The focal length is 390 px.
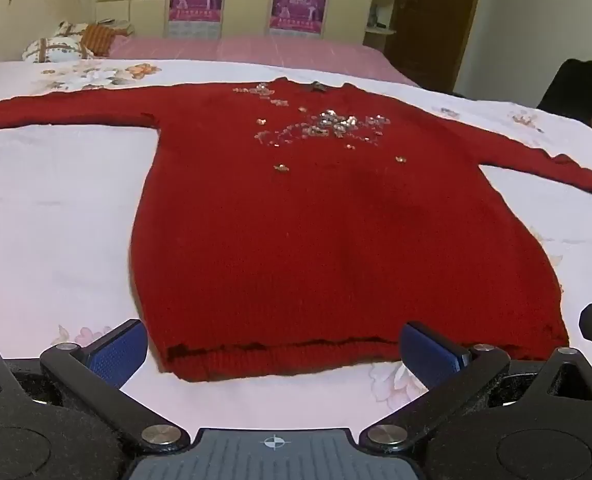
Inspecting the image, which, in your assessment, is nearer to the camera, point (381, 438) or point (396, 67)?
point (381, 438)

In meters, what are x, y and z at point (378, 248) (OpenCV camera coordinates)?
(0.078, 0.008, 0.358)

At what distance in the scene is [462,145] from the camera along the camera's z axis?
1.967 feet

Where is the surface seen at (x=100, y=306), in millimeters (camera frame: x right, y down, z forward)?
(-144, 50, 256)

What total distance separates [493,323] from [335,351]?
0.491ft

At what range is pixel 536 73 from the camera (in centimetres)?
244.1

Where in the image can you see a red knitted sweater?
(326, 226)

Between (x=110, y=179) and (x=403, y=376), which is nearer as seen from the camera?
(x=403, y=376)

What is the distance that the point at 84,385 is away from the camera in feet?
0.249

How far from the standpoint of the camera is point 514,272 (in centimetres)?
35.5

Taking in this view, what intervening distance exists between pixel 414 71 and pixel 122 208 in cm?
370.9

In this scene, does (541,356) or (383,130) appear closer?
(541,356)

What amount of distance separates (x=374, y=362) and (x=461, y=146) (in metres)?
0.467

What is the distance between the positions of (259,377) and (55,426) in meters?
0.195

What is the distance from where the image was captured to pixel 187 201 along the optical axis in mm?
363

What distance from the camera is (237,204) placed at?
374mm

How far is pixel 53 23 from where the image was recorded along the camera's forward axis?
1.637m

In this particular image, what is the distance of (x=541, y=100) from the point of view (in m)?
2.263
